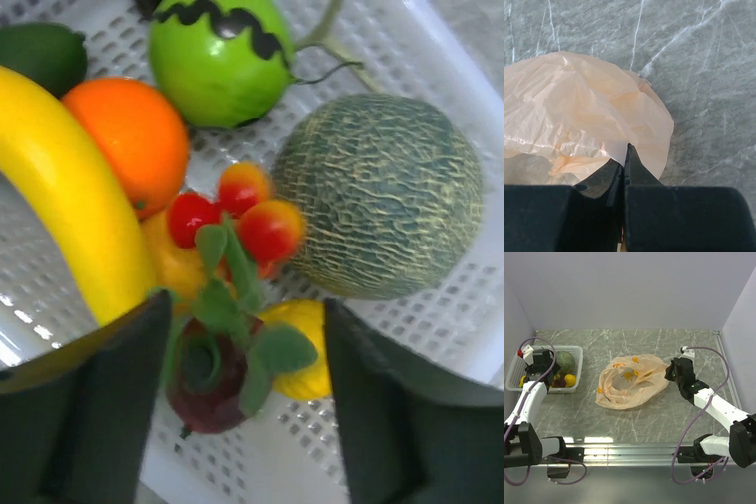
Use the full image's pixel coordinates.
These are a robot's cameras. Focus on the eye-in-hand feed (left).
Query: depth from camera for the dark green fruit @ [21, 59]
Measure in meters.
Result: It's about 0.208 meters away.
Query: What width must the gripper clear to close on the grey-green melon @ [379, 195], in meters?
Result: Around 0.089 meters, I'd say.
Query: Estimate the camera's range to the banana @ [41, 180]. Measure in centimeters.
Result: Depth: 16.6 centimeters.
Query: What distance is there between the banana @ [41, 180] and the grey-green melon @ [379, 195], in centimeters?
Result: 14.4 centimeters
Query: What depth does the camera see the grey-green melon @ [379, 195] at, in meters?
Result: The camera is 0.185 meters from the grey-green melon @ [379, 195].
